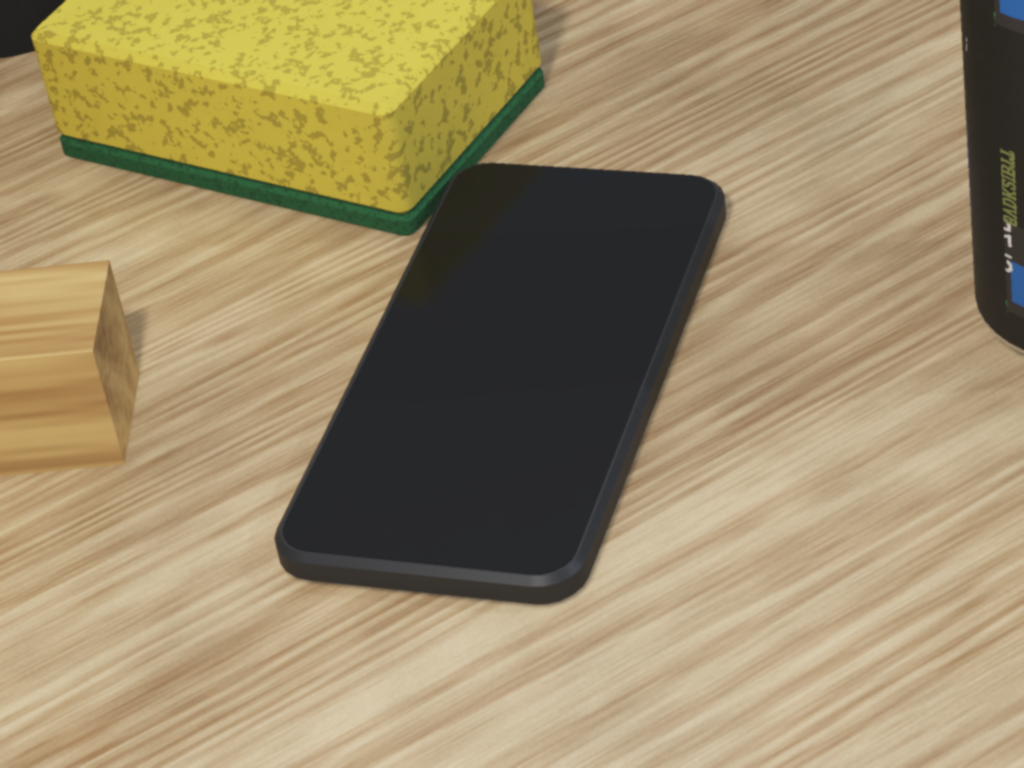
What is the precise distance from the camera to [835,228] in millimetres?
723

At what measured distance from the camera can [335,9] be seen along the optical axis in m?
0.754

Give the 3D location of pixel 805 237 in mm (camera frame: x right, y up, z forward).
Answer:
(68, 34, 722)

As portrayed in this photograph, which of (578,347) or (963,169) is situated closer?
(578,347)

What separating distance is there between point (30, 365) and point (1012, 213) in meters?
0.213

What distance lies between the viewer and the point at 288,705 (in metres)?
0.626

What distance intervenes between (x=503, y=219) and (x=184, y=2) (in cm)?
10.3

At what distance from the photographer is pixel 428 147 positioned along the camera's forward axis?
0.738 metres

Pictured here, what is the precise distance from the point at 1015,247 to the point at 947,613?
0.085 meters

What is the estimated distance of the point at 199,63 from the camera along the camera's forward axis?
74.4 centimetres

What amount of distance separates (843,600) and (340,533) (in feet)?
0.350

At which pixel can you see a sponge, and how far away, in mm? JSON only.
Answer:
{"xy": [293, 95], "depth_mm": 731}

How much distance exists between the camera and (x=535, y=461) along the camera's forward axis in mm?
661

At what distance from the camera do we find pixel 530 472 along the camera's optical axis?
65.8 cm

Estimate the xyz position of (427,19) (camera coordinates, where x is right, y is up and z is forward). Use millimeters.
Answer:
(-20, 88, 745)

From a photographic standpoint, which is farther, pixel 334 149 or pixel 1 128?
pixel 1 128

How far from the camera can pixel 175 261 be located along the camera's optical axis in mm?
748

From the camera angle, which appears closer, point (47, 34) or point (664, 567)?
point (664, 567)
